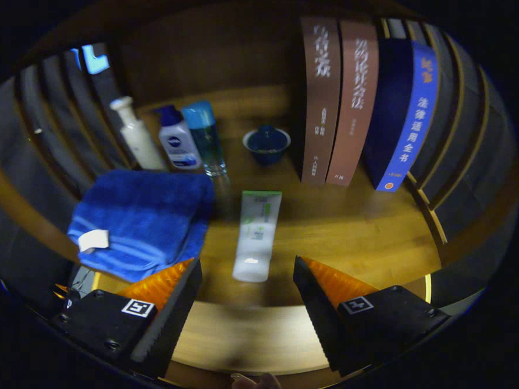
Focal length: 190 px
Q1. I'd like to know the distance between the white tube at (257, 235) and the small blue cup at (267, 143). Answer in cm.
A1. About 16 cm, straight-line.

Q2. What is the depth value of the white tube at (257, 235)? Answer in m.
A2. About 0.22 m.

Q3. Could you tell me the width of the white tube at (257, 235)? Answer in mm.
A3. I'd put it at 42 mm.

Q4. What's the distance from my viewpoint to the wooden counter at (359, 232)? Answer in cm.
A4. That's 20 cm.

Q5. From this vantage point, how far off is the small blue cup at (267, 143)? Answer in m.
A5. That's 0.29 m.

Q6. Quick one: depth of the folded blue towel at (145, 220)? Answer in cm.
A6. The folded blue towel at (145, 220) sits about 18 cm away.

